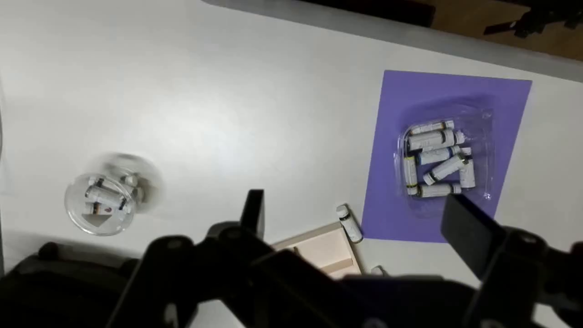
estimated depth of pixel x=408, y=258:
69.0 cm
point-to-point distance pixel x=183, y=216–pixel x=345, y=79:
40.4 cm
direct distance pixel x=292, y=225–pixel x=408, y=258:
25.2 cm
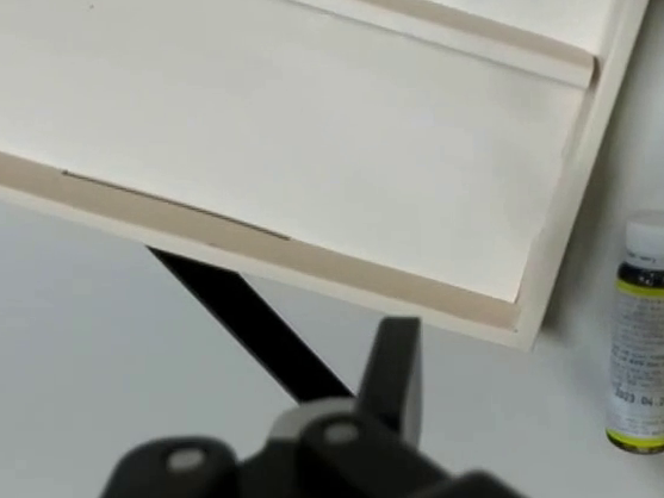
estimated depth of pixel x=88, y=444:
35.6 cm
point-to-point distance pixel x=651, y=72–pixel x=88, y=444:
24.9 cm
direct distance pixel x=517, y=317–pixel x=439, y=182:
5.2 cm
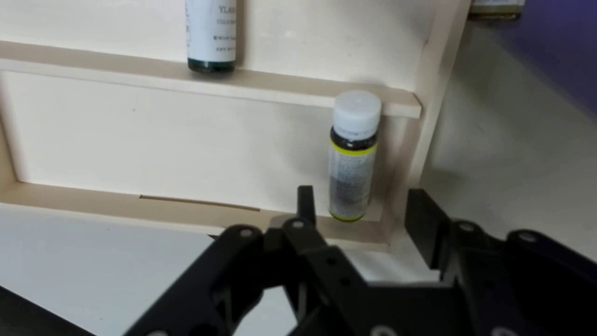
estimated depth of pixel x=156, y=81:
17.3 cm
point-to-point distance pixel x=156, y=81–pixel x=223, y=166:
6.6 cm
direct distance pixel x=130, y=233–pixel x=288, y=199:
11.8 cm
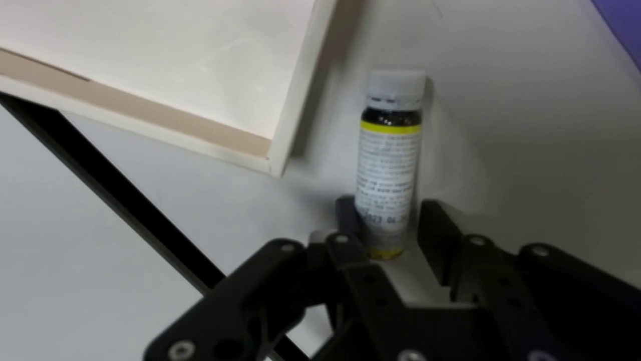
estimated depth of pixel x=218, y=232:
18.4 cm
point-to-point distance pixel x=218, y=232–pixel x=187, y=316:
9.7 cm
direct distance pixel x=626, y=72–pixel x=113, y=147:
22.0 cm
